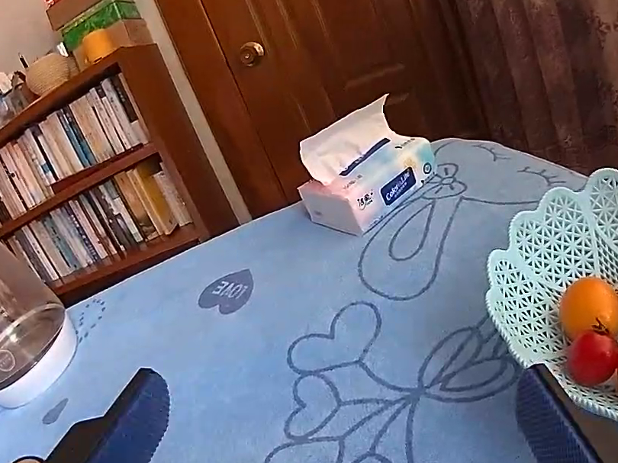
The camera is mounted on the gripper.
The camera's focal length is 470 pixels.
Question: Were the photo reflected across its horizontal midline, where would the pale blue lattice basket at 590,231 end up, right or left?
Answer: Right.

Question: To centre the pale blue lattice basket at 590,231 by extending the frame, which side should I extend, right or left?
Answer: Right.

